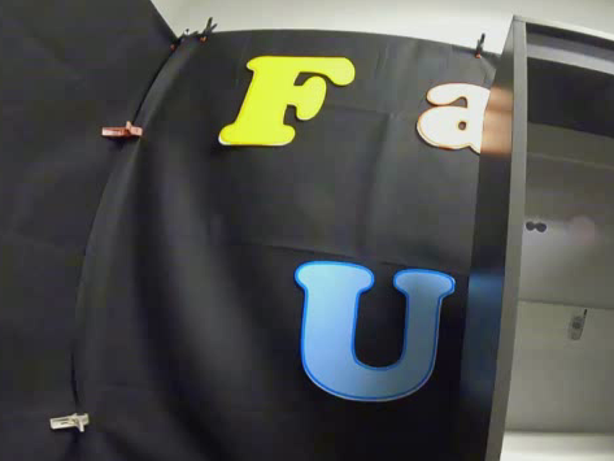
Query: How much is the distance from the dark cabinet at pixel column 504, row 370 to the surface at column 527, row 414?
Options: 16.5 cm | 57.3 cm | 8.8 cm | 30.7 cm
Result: 30.7 cm
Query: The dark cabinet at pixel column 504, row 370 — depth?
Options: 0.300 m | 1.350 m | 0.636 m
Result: 0.300 m
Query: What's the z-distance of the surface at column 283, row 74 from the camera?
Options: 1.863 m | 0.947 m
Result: 0.947 m
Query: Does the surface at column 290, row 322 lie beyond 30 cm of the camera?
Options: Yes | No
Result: Yes
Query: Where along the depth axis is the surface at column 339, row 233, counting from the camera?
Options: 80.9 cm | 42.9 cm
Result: 80.9 cm
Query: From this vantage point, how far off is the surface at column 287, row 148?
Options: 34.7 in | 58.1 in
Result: 34.7 in
